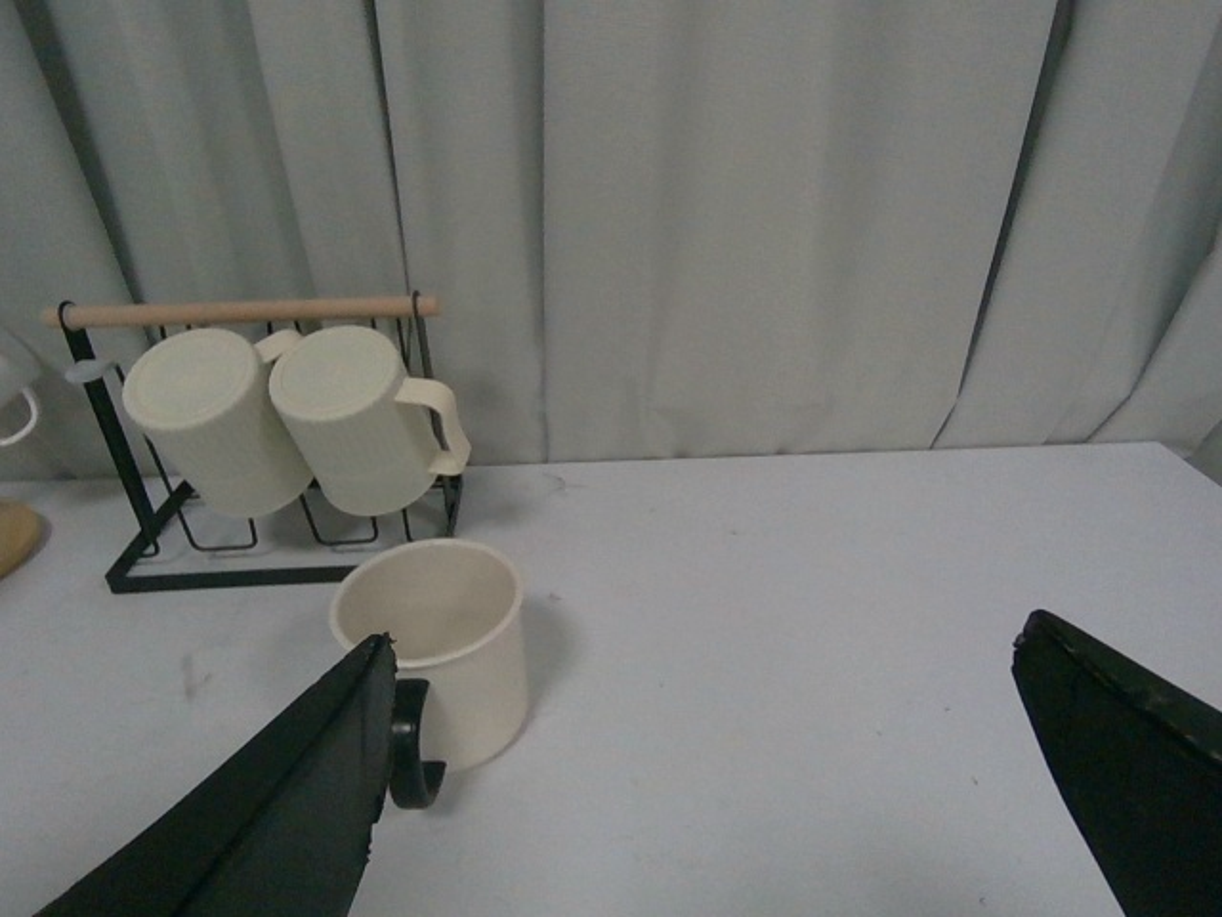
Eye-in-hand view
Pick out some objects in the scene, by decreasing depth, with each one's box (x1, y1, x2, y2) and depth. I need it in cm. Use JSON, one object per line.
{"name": "round wooden object", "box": [0, 501, 40, 577], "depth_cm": 55.5}
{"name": "grey curtain", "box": [0, 0, 1222, 478], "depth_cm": 51.6}
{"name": "white mug", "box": [0, 329, 40, 447], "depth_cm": 50.5}
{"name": "black metal dish rack", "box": [48, 292, 462, 594], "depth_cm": 48.6}
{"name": "white mug", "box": [330, 539, 529, 772], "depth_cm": 44.0}
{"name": "white mug", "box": [269, 327, 470, 516], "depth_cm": 43.5}
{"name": "white mug", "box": [122, 329, 313, 518], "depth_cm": 41.6}

